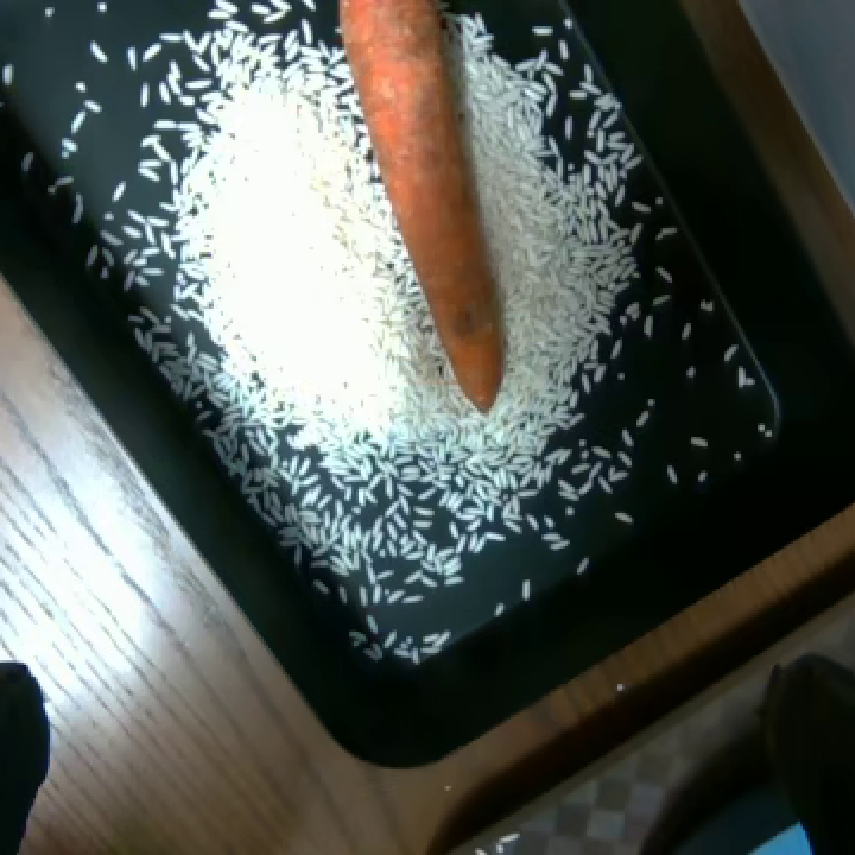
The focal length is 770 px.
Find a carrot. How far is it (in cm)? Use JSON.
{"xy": [426, 141], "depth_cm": 21.4}
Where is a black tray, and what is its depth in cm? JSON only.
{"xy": [409, 711], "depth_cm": 25.1}
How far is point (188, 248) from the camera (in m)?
0.24
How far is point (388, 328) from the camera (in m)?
0.24
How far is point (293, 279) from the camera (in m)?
0.24
